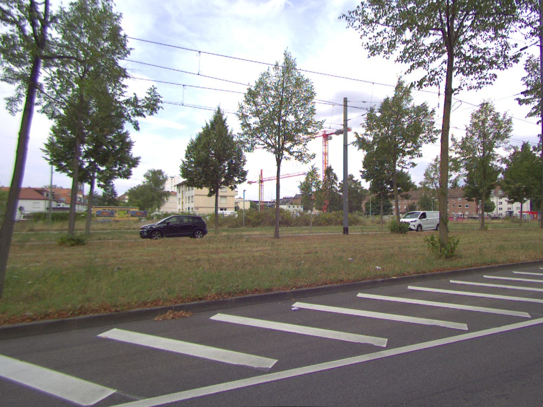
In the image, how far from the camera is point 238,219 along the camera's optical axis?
4219 cm

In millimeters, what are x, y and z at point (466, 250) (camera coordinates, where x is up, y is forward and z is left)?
(-1464, 10469, -6362)

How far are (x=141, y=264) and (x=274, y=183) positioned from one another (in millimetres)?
11812

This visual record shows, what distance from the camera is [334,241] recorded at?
1415cm

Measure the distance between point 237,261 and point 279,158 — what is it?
11.6 metres

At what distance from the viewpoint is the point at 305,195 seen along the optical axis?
115ft

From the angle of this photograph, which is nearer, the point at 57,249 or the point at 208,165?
the point at 57,249

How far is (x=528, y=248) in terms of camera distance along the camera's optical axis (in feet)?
35.7

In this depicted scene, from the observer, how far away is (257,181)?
63.0m

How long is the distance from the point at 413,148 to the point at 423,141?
1418 millimetres

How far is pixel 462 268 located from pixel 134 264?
786 centimetres

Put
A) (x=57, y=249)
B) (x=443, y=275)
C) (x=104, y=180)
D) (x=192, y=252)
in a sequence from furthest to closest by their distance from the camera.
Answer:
(x=104, y=180) > (x=57, y=249) > (x=192, y=252) > (x=443, y=275)

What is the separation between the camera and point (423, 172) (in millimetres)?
42592

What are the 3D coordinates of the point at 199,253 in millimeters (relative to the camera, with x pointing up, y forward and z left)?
(-1449, 10158, 2142)

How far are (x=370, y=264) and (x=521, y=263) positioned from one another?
4.57 meters

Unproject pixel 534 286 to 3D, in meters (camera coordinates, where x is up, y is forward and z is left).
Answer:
(-1.55, 6.11, -5.07)

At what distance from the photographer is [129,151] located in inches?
1034

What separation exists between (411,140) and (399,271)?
1752 cm

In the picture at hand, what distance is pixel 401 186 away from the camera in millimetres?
39741

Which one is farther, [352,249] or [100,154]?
[100,154]

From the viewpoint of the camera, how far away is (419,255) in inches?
380

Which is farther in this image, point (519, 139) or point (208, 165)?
point (519, 139)

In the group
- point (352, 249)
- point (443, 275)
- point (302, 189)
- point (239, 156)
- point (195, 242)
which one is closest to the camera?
point (443, 275)
